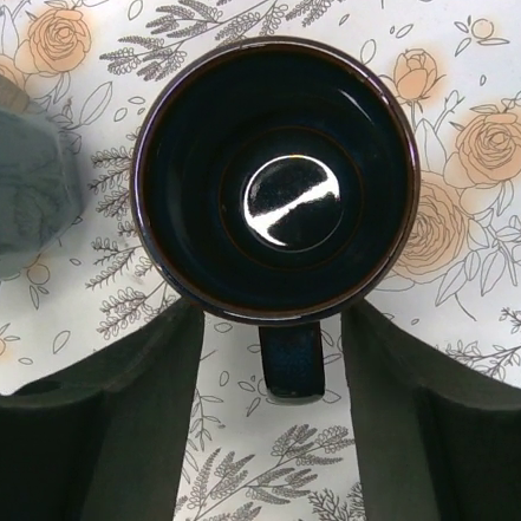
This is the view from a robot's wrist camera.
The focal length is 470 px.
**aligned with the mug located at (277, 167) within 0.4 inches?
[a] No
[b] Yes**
a

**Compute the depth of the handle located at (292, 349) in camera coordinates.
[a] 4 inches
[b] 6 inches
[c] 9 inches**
a

